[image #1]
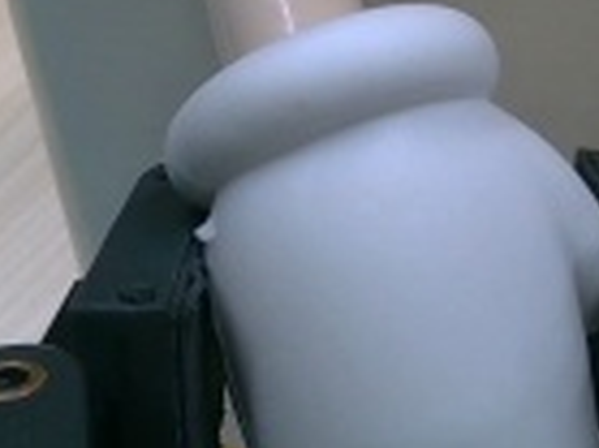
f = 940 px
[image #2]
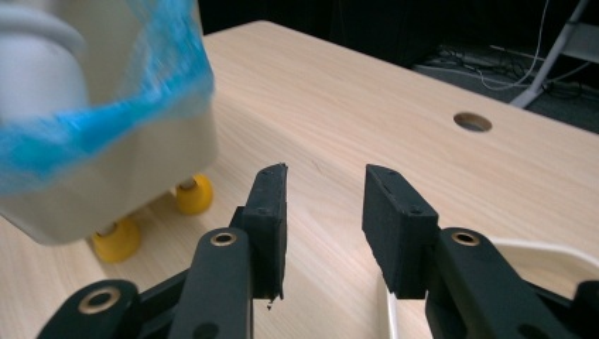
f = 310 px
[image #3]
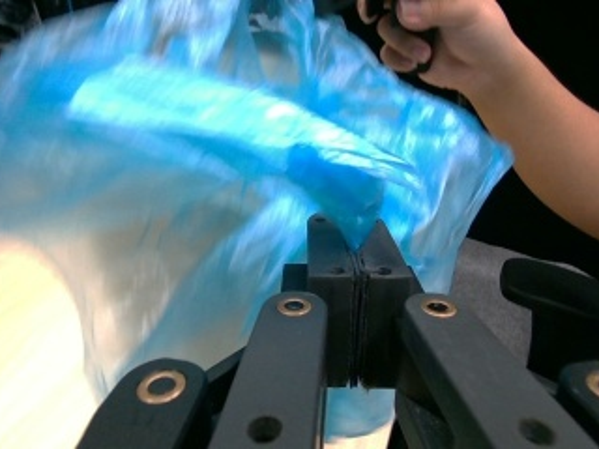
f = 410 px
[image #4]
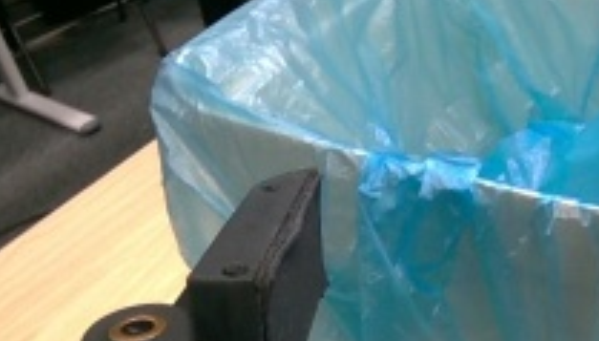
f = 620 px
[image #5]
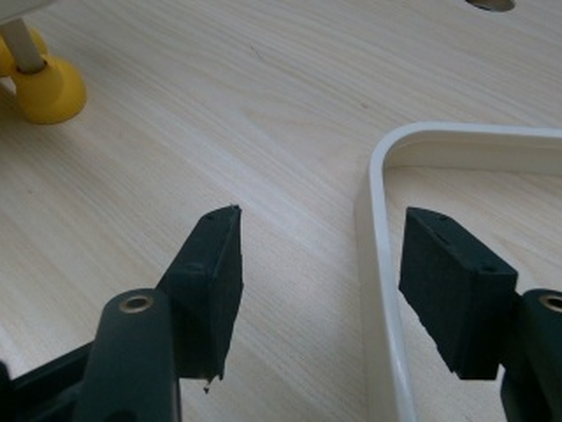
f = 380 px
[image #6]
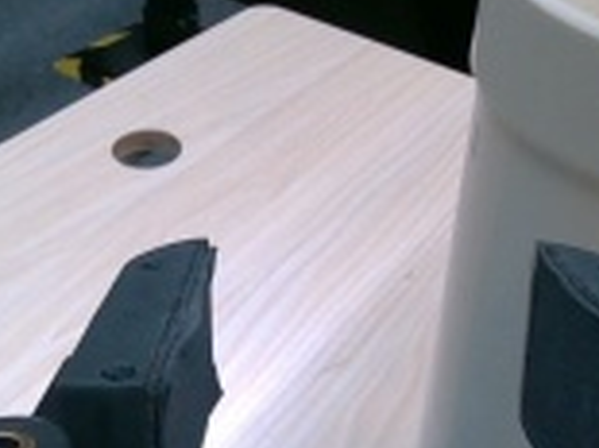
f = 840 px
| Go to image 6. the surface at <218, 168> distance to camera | 59.6 centimetres |
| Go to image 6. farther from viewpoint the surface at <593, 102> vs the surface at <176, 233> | The surface at <176, 233> |
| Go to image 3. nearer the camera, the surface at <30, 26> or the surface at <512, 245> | The surface at <512, 245> |
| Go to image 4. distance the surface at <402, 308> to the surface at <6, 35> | 239.9 centimetres |
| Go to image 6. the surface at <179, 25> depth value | 184.4 centimetres |
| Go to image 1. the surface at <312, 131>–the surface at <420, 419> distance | 2.6 centimetres |
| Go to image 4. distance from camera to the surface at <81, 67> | 243.9 centimetres |
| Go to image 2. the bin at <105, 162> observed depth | 18.1 centimetres |
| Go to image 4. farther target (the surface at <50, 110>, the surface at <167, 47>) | The surface at <167, 47> |
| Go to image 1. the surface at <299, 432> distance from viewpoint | 8.0 centimetres |
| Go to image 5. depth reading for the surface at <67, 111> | 22.3 centimetres |
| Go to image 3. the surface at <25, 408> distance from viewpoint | 36.2 centimetres |
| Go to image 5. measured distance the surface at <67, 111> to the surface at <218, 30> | 13.0 centimetres |
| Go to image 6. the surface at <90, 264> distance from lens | 50.9 centimetres |
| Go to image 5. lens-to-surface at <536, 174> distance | 21.8 centimetres |
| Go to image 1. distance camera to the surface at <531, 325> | 8.1 centimetres |
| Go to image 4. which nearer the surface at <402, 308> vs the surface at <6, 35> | The surface at <402, 308> |
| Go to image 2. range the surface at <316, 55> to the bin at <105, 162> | 47.8 centimetres |
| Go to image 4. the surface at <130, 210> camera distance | 63.6 centimetres |
